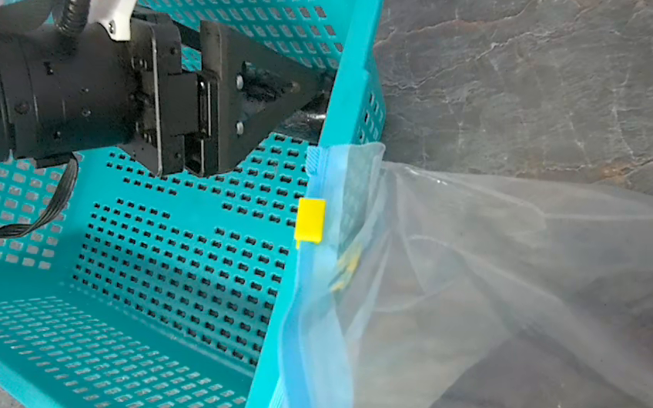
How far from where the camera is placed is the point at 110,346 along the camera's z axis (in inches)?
14.10

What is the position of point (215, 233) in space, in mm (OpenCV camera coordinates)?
(-83, 21, 383)

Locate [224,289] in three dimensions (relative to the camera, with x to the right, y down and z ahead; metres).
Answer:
(-0.074, 0.058, 0.369)

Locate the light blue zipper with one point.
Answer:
(314, 372)

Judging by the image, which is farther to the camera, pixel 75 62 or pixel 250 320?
pixel 250 320

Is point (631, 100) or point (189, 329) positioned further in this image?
point (189, 329)

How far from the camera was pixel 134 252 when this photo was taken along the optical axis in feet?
1.38

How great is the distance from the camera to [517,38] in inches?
12.11

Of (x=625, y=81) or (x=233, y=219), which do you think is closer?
(x=625, y=81)

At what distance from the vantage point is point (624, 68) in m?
0.28

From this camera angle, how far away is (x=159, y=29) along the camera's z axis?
0.716 ft

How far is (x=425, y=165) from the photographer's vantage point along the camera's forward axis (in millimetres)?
315

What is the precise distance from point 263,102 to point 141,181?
0.21m

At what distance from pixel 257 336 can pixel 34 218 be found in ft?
0.78

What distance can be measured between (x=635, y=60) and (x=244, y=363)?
11.02 inches

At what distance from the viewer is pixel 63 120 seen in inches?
8.55

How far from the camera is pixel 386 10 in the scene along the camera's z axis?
0.36m

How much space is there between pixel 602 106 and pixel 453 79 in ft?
0.27
